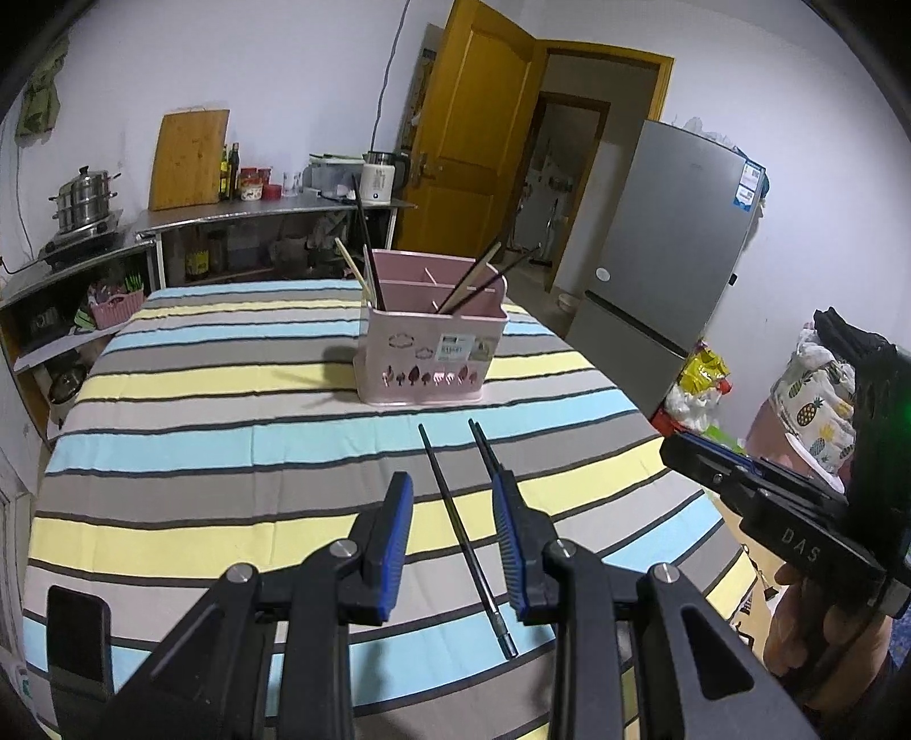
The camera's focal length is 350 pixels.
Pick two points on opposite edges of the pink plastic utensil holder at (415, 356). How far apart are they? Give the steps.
Actual size: about 17.3 cm
Edges: (423, 404), (441, 256)
Size in pixels = sqrt((441 - 423)^2 + (404 - 256)^2) = 149 px
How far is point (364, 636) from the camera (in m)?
0.186
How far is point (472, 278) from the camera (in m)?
0.313
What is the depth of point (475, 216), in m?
1.903
